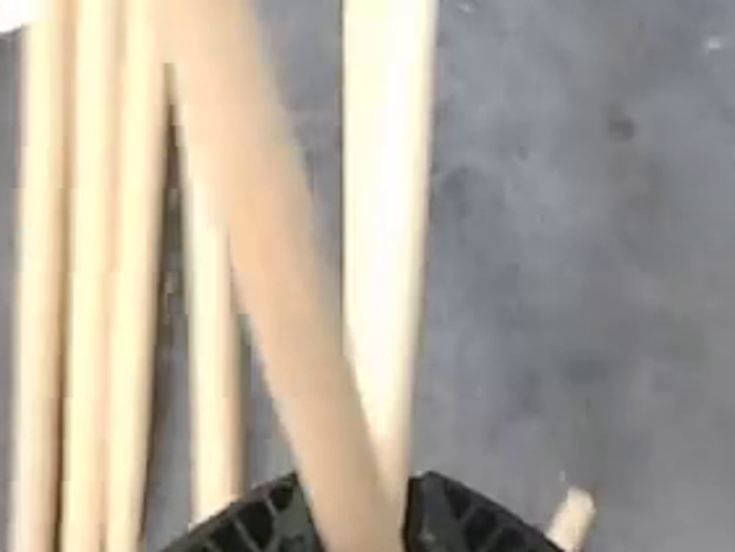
Query: what depth is the spot at pixel (299, 511) at
Answer in a sentence.
Result: I'd estimate 4.8 in.
Query: Estimate depth: the loose wooden chopsticks seen at (61, 236). Answer in a sentence.
Result: The loose wooden chopsticks seen at (61, 236) sit about 6.3 in away.
Query: Need depth of the spot at pixel (644, 32) from the camera. Tell me briefly.
Result: 5.8 in, roughly.
Query: If you stretched a string from the spot at pixel (56, 451) straight to the loose wooden chopsticks seen at (61, 236), how long would it be? Tell me briefly.
Result: Best guess: 1.3 in.
